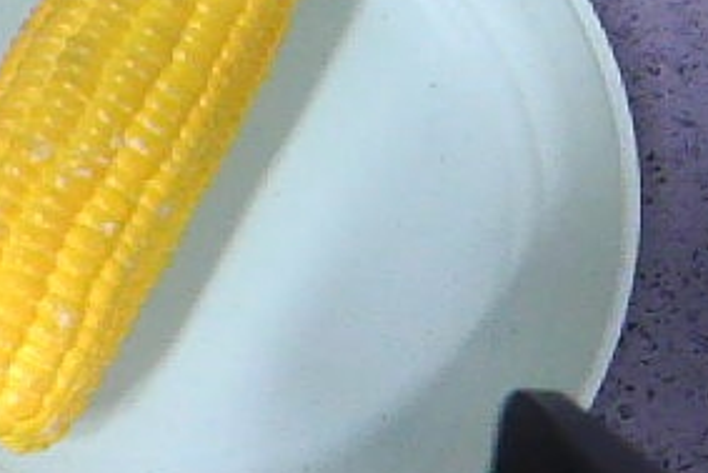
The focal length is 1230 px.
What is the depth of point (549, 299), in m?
0.249
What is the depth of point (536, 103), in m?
0.267
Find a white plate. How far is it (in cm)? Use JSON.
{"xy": [411, 246], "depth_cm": 26.4}
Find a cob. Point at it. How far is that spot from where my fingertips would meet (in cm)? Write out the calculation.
Where the fingertips would meet: pixel (176, 469), depth ≈ 12.0 cm
Cob: pixel (11, 284), depth ≈ 21.5 cm
Forward = object depth - fingertip depth = 21.5 - 12.0 = 9.5 cm
Right of the fingertips ≈ -2.9 cm
Down from the fingertips ≈ -0.9 cm
Total distance = √(forward² + right² + down²) = √(9.5² + (-2.9)² + (-0.9)²) = 10.0 cm
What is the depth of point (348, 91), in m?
0.278
